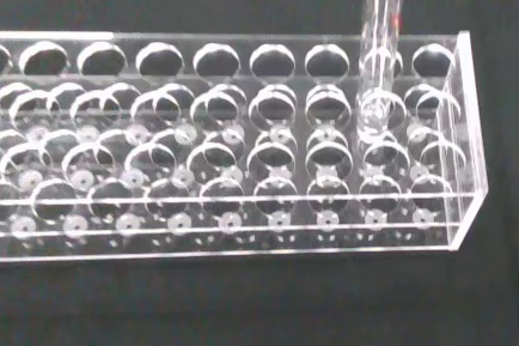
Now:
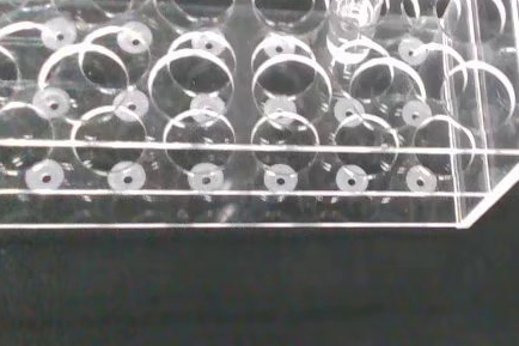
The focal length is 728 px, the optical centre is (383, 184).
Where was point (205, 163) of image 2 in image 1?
[279, 210]
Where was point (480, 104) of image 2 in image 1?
[450, 165]
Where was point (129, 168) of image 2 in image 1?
[232, 215]
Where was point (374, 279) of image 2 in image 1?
[393, 286]
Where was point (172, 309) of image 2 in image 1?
[259, 306]
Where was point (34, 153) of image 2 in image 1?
[175, 207]
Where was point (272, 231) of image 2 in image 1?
[323, 255]
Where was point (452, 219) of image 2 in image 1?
[445, 243]
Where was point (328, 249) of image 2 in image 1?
[361, 266]
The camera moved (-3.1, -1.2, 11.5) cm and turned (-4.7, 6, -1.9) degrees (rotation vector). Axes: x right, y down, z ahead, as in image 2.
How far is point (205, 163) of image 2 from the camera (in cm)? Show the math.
In image 1: (279, 210)
Lens distortion: small
With the camera's turn undone = (279, 210) rotated by (4.7, -6, 1.9) degrees = (200, 145)
Parallax in y = 145 - 163 = -18 px
Pixels from centre = 145 - 184 = -39 px
Depth = (focal length * move down - pixels from centre * move ahead) / parallax = (728 * (-1.2) - (-39) * 11.5) / (-18) = (-873.6 - (-448.5)) / (-18) = -425.1 / (-18) = 23.6 cm
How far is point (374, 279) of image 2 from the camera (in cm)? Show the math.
In image 1: (393, 286)
Lens distortion: small
With the camera's turn undone = (393, 286) rotated by (4.7, -6, 1.9) degrees = (314, 225)
Parallax in x = 314 - 374 = -60 px
Pixels from centre = 314 - 383 = -69 px
Depth = (focal length * move right - pixels from centre * move ahead) / parallax = (728 * (-3.1) - (-69) * 11.5) / (-60) = (-2256.8 - (-793.5)) / (-60) = -1463.3 / (-60) = 24.4 cm
